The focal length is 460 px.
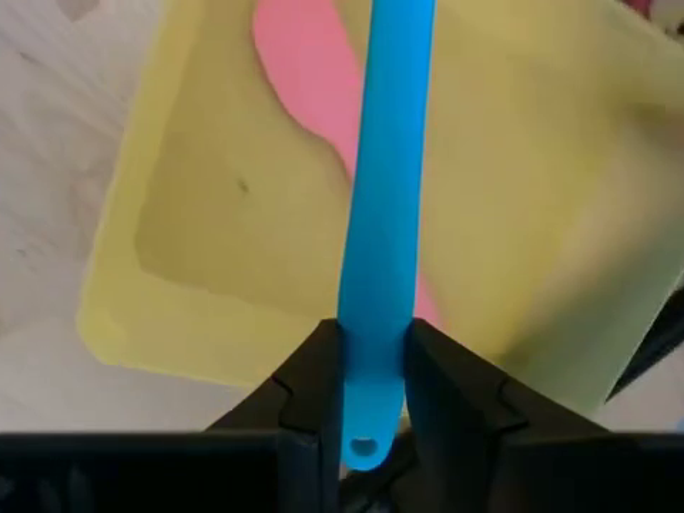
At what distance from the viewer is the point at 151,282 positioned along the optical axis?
0.731 feet

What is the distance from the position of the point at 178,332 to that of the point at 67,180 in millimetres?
90

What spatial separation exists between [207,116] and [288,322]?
0.377 feet

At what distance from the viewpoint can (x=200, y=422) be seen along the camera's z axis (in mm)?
259

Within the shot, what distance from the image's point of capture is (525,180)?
0.269 meters

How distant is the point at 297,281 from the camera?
0.812ft

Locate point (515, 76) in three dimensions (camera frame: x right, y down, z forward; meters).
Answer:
(0.091, -0.095, 0.245)

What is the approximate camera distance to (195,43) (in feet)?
0.637

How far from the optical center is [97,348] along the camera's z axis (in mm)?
226

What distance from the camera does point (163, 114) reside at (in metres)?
0.200

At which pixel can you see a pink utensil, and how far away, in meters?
(302, 71), 0.212 meters

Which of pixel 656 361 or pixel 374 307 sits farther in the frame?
pixel 656 361

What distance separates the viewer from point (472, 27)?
23.0cm

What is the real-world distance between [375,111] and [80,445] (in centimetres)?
8.2

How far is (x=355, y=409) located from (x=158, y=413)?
186 mm

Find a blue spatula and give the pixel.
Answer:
(384,171)

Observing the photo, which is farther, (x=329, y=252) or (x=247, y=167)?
(x=329, y=252)

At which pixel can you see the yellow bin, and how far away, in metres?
[197,230], 0.221 metres

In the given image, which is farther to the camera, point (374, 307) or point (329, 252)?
point (329, 252)

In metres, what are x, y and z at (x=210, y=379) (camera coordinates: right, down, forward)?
(-0.073, 0.068, 0.252)
